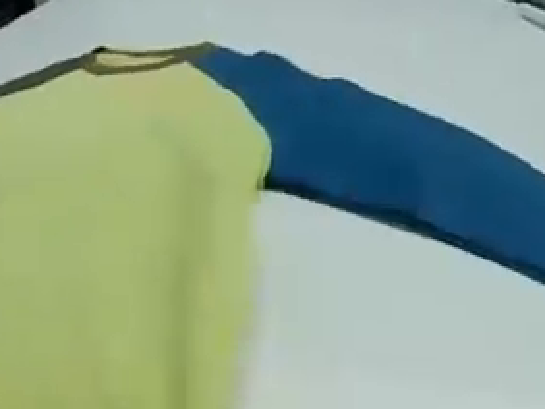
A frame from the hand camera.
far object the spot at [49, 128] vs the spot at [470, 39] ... The spot at [470, 39].
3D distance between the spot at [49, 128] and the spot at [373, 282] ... 25.8 cm.
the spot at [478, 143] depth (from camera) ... 26.8 cm.
